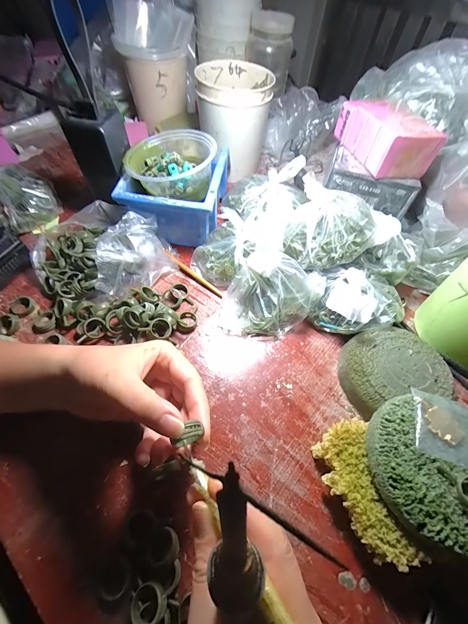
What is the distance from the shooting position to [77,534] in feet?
0.68

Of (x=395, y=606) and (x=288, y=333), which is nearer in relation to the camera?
(x=395, y=606)

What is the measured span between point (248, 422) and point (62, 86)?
0.61 meters

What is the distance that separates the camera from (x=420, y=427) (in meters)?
0.20

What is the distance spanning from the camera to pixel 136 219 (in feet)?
1.01

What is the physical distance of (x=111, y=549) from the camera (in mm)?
199

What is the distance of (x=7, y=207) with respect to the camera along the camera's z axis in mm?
346

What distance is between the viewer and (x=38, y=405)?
8.70 inches

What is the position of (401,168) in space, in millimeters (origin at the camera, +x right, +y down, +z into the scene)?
(208, -178, 325)

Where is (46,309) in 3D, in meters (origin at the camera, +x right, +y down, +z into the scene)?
(-0.225, -0.003, 0.313)

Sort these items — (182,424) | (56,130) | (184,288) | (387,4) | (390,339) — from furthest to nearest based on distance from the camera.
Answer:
1. (387,4)
2. (56,130)
3. (184,288)
4. (390,339)
5. (182,424)

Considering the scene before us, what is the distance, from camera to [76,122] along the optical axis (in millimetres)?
296

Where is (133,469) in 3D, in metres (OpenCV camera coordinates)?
(-0.090, 0.140, 0.233)

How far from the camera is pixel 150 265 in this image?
12.83 inches

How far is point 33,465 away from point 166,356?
0.16 metres

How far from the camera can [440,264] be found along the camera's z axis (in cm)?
33.6

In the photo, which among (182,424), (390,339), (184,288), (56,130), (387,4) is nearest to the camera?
(182,424)

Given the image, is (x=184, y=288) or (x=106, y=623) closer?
(x=106, y=623)

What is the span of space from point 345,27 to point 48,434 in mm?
1407

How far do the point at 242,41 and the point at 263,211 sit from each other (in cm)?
36.7

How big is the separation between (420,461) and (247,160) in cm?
45.7

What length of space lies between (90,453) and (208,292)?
0.21 metres

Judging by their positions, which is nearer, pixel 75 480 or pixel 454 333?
pixel 75 480
